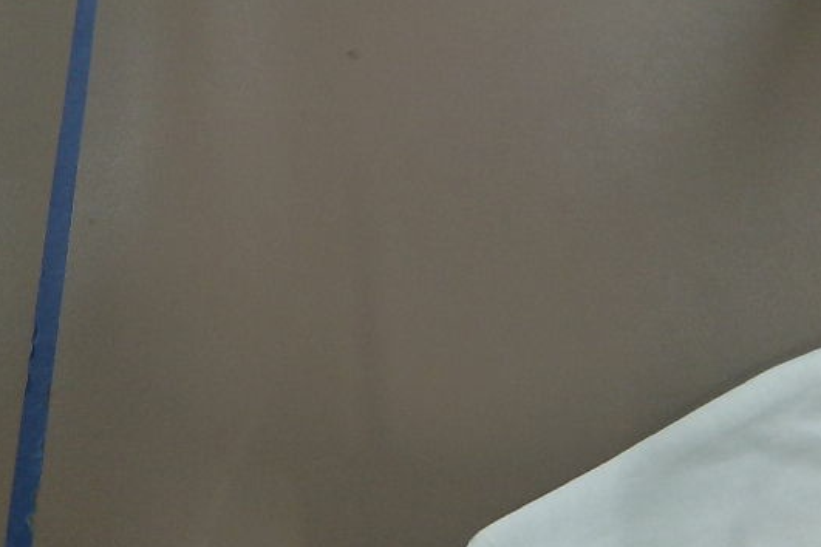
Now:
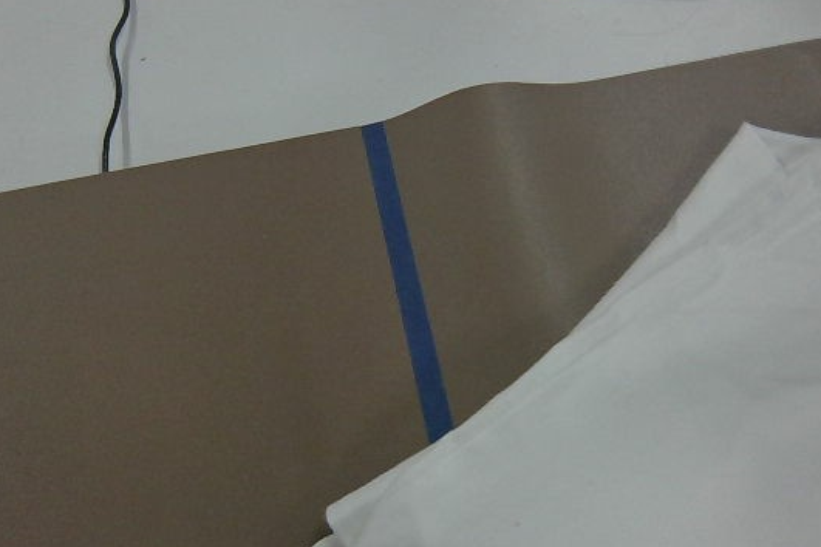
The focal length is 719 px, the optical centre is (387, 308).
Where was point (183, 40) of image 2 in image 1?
out of view
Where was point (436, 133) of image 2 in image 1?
out of view
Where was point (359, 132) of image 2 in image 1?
out of view
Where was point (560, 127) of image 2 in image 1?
out of view
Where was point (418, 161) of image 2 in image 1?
out of view
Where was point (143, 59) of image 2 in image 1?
out of view
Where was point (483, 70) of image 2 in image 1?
out of view
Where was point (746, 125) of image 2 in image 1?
out of view
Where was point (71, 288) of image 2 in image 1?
out of view
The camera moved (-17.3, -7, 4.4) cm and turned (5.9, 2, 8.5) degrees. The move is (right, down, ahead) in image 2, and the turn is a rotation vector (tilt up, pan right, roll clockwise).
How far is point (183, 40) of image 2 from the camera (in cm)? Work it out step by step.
Same point in image 1: out of view, so can't triangulate
Depth ≈ 49.9 cm
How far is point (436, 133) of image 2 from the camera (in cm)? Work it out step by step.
Same point in image 1: out of view, so can't triangulate
Depth ≈ 32.1 cm
